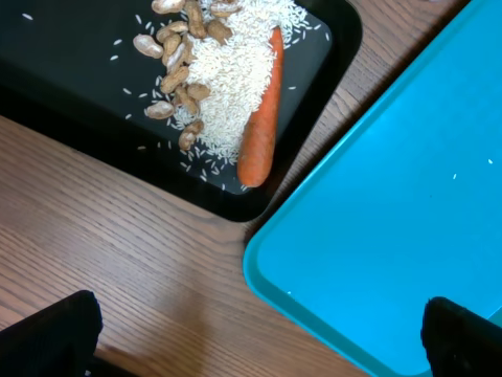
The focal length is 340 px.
Question: Vertically, in the gripper's view, how far is the black tray @ (44, 56) from the jaws' center line, in centimetres? Count up as positive.
Answer: +5

Question: How far is the carrot @ (257, 146) in front of your fingers, counting only the gripper's forward direction, in centimetres?
Answer: 19

Question: Determine the axial distance between the fingertips and the black tray @ (44, 56). Measure in centimetres.
Answer: 21

Question: Lateral offset, tool tip to the black tray @ (44, 56), in centimetres? Positive means left.
Answer: +17

